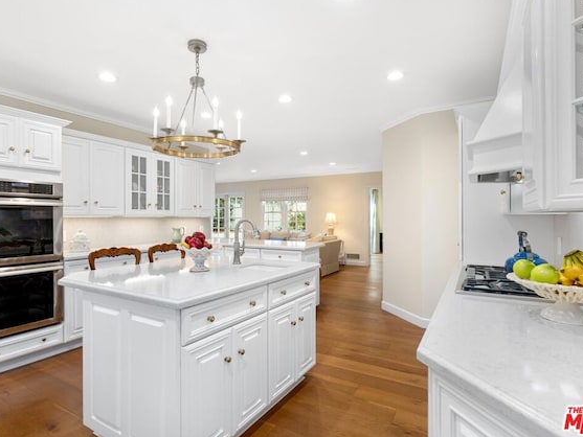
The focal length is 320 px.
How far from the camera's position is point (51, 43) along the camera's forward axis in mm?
2296

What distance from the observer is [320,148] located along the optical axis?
619 cm

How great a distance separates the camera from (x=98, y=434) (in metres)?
1.78

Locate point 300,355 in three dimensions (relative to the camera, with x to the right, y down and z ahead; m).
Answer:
(0.07, 1.04, 2.43)

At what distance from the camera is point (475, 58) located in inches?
104

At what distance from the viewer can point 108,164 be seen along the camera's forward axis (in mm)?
3779

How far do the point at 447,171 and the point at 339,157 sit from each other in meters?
3.52

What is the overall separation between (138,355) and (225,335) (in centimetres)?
44

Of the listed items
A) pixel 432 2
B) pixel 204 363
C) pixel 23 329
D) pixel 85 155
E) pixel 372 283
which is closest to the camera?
pixel 204 363

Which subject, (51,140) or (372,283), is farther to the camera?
(372,283)

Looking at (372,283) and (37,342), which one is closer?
(37,342)

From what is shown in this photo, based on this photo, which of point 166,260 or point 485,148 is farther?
point 166,260

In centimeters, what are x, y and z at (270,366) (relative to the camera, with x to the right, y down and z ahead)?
(-14, 96, 207)

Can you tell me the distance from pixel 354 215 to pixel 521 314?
7.85 metres

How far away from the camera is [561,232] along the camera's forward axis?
2.22m

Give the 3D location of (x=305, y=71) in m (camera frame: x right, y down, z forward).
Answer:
(0.12, -1.30, 2.83)

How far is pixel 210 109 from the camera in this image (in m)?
3.80

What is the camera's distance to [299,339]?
240 cm

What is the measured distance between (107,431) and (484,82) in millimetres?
4012

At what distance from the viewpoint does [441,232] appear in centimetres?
378

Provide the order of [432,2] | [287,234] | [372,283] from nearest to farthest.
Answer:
[432,2], [372,283], [287,234]

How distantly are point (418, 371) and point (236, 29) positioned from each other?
3.03 metres

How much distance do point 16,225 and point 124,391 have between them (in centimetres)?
203
